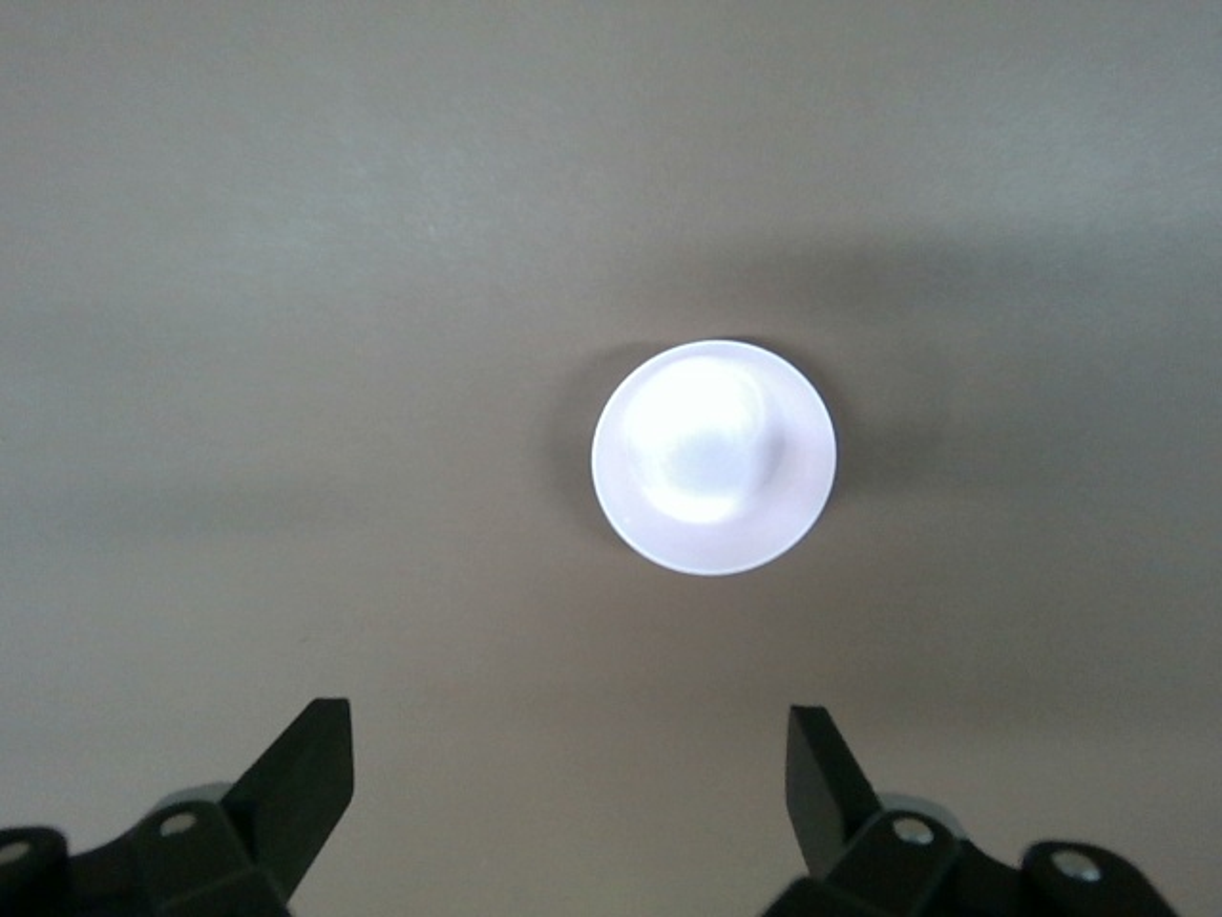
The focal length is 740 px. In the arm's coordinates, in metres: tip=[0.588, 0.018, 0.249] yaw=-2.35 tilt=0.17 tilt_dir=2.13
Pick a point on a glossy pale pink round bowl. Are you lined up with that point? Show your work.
Glossy pale pink round bowl: pixel (713, 461)
Where the gripper would land: (613, 479)
Gap right in the picture ≈ 0.053 m
Gap up in the picture ≈ 0.005 m
Picture right, in the arm's axes = (cos(yaw), sin(yaw)) = (cos(-2.35), sin(-2.35)) = (-0.703, -0.711)
Picture up, in the arm's axes = (-sin(yaw), cos(yaw)) = (0.711, -0.703)
Move = gap right × picture right + gap up × picture up = 0.053 × (-0.703, -0.711) + 0.005 × (0.711, -0.703) = (-0.034, -0.041) m
Target = tip + move = (0.588, 0.018) + (-0.034, -0.041) = (0.554, -0.023) m
Length of the move = √((-0.034)² + (-0.041)²) = 0.053 m
Lined up (within 0.02 m)? 0.053 ≥ 0.02, so no
